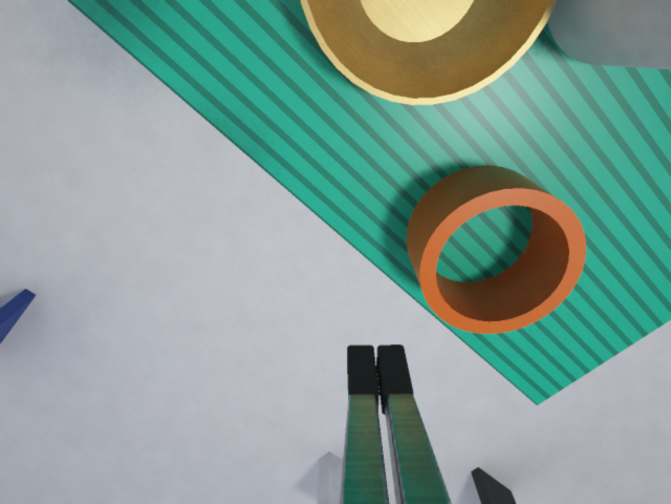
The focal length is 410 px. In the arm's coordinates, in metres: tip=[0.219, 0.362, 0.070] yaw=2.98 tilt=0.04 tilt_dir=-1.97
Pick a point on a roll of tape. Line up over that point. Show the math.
Roll of tape: pixel (518, 282)
Going straight down, the gripper lands at: (350, 182)
Error right in the picture ~ 0.112 m
Error up in the picture ~ -0.065 m
Picture right, in the arm's axes = (cos(yaw), sin(yaw)) = (cos(2.98), sin(2.98)) = (-0.987, 0.161)
Picture up, in the arm's axes = (-sin(yaw), cos(yaw)) = (-0.161, -0.987)
Move = error right * picture right + error up * picture up = 0.112 * (-0.987, 0.161) + (-0.065) * (-0.161, -0.987) = (-0.100, 0.082) m
Target = tip + move = (0.219, 0.362) + (-0.100, 0.082) = (0.119, 0.444) m
Distance to move = sqrt((-0.100)**2 + 0.082**2) = 0.129 m
Lined up before the move (within 0.02 m)? 0.129 >= 0.02, so no
